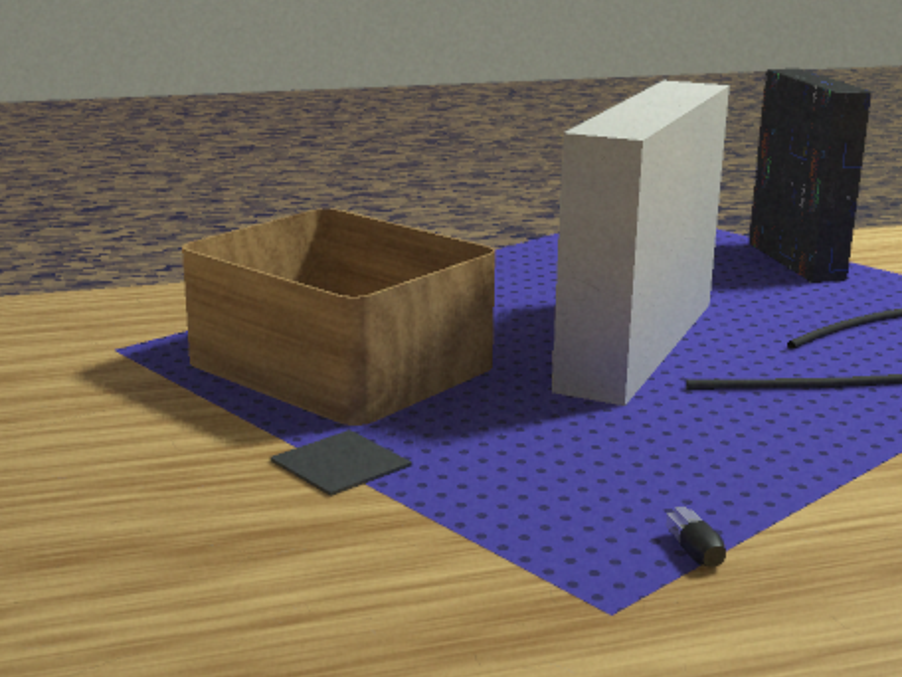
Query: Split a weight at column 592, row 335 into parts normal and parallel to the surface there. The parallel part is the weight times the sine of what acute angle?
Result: roughly 90°
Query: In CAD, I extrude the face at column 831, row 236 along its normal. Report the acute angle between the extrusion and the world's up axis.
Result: roughly 90°
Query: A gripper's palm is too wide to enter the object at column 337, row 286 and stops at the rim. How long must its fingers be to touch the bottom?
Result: roughly 6.7 cm
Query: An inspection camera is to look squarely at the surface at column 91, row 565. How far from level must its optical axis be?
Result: roughly 90°
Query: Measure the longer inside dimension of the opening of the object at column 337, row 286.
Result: roughly 13.5 cm
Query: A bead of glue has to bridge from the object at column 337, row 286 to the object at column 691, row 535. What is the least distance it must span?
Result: roughly 17.3 cm
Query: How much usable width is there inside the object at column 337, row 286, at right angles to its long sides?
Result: roughly 11.4 cm
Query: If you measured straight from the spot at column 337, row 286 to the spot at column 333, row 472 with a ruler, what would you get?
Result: roughly 22.5 cm
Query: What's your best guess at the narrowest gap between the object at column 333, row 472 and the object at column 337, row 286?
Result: roughly 1.0 cm
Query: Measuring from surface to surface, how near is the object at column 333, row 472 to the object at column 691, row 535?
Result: roughly 12.6 cm
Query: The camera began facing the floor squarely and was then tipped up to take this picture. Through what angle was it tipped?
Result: roughly 70°
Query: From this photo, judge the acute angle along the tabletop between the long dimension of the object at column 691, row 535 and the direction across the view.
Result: roughly 74°
